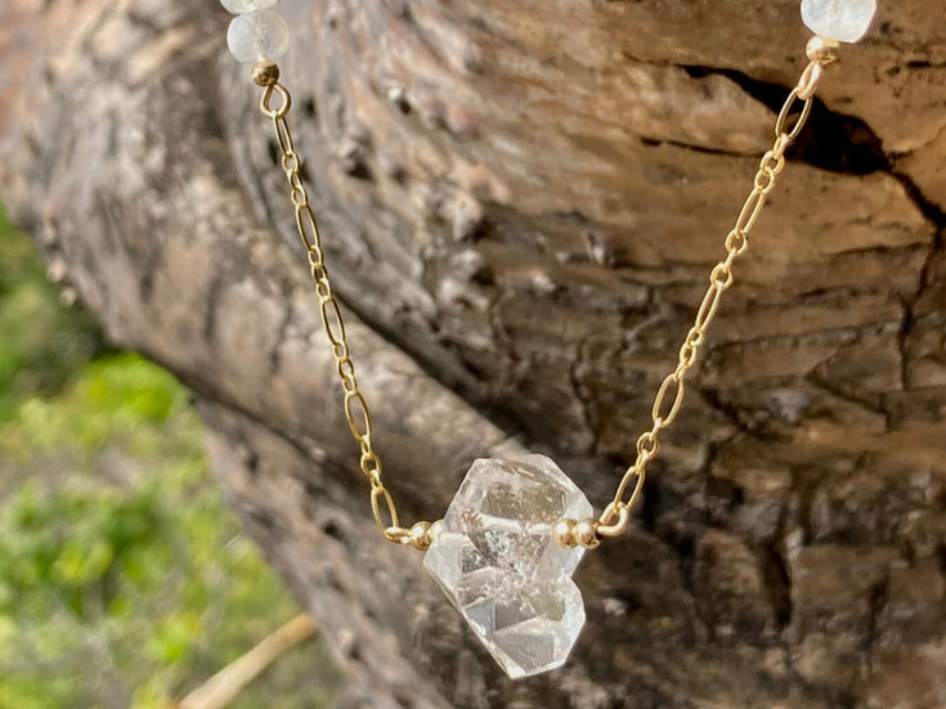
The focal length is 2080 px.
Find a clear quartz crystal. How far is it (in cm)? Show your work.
Location: (514, 562)
Opposite edges: (500, 460), (528, 673)
Apparent size = √((528 - 500)² + (673 - 460)²) = 215 px
Real size ≈ 1.5 cm
Distance = focal length × real size / apparent size = 2080 × 1.5 / 215 = 14.5 cm
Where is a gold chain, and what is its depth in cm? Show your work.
Location: (328, 308)
Opposite edges: (263, 62), (395, 541)
Apparent size = √((395 - 263)² + (541 - 62)²) = 497 px
Real size ≈ 3.7 cm
Distance = focal length × real size / apparent size = 2080 × 3.7 / 497 = 15.5 cm
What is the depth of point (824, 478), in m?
0.145
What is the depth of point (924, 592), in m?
0.145
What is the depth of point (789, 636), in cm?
14.7
